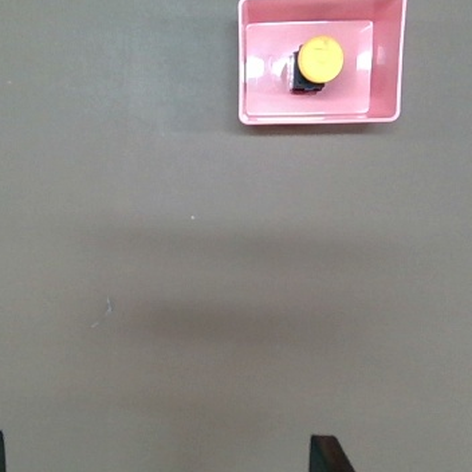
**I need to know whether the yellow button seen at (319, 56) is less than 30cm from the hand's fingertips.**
no

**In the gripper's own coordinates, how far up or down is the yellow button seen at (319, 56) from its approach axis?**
up: 20.0cm

